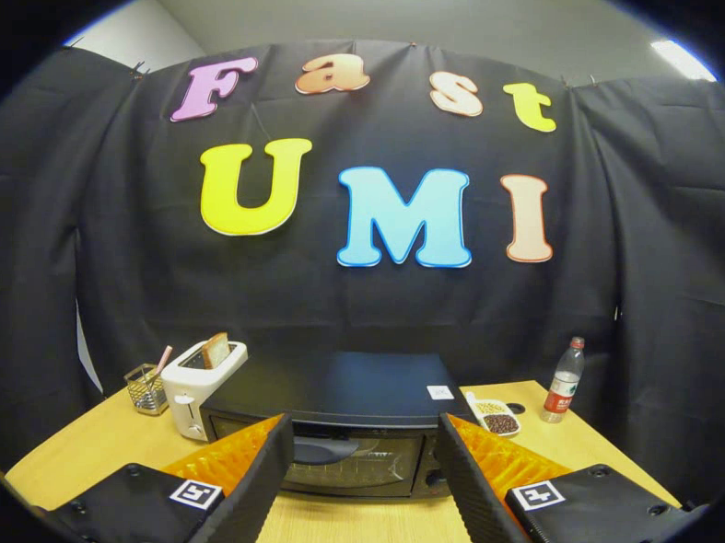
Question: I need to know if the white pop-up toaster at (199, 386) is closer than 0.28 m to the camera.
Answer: no

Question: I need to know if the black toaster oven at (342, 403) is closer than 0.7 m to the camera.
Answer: yes

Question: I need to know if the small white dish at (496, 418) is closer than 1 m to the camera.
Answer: yes

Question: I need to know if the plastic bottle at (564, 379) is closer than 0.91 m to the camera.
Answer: yes

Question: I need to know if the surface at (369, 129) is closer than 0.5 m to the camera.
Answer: no

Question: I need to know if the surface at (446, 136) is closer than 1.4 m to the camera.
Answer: yes

